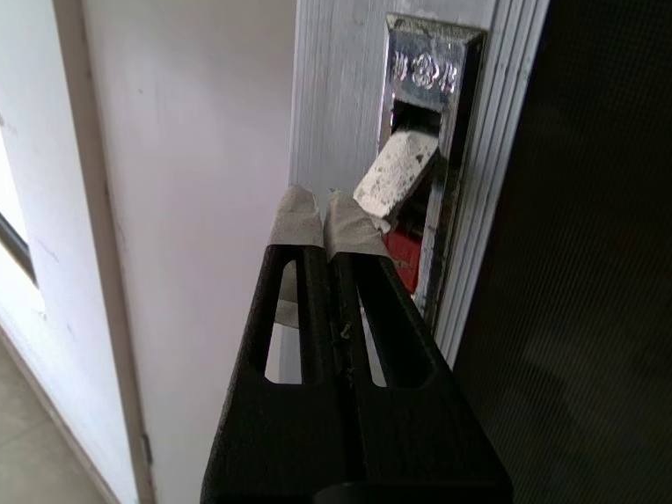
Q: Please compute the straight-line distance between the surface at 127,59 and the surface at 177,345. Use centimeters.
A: 41.6 centimetres
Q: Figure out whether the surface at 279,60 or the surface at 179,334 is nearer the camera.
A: the surface at 279,60
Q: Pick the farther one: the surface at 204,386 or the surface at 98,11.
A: the surface at 204,386
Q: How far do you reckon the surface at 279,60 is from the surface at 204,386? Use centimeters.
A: 52.6 centimetres
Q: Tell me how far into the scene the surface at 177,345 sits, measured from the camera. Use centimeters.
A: 82.7 centimetres
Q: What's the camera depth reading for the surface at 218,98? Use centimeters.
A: 52.2 centimetres
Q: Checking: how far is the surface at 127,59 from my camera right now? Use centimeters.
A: 60.8 centimetres
